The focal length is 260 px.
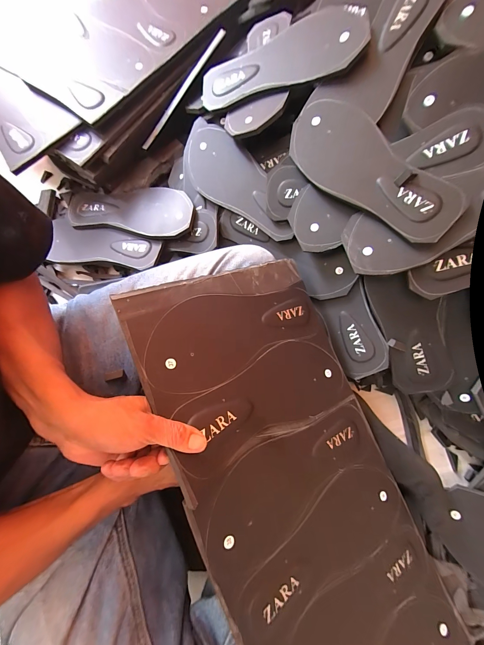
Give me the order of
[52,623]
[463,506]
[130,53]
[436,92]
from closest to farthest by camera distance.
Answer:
1. [52,623]
2. [436,92]
3. [463,506]
4. [130,53]

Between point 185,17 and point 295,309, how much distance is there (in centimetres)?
66.3

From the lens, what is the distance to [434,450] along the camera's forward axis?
1.425 feet

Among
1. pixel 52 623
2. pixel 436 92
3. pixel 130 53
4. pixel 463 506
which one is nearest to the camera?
pixel 52 623

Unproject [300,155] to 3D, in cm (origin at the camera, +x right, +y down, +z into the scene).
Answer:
(8.4, -23.9, 37.7)

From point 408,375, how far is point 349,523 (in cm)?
21.3

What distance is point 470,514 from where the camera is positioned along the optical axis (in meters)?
0.370

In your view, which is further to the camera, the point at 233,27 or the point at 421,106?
the point at 233,27

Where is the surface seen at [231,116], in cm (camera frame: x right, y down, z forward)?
(-1.7, -33.3, 42.5)

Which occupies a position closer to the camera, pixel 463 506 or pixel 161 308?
pixel 161 308

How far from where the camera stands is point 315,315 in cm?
38.2

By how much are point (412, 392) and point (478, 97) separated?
38.1 centimetres

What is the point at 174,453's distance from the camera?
23.4cm

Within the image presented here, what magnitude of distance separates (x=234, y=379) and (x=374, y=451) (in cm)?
22.6

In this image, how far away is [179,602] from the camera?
0.294 metres

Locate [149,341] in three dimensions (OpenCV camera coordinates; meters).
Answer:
(-0.092, 0.019, 0.263)

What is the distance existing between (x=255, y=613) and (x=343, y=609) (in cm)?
11.3

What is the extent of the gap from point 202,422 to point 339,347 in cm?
25.1

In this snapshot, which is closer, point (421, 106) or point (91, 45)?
point (421, 106)

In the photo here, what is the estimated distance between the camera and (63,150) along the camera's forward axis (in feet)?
1.454

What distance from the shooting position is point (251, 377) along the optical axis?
0.308 metres

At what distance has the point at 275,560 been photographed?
10.63 inches

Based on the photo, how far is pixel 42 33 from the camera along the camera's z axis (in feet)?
1.776
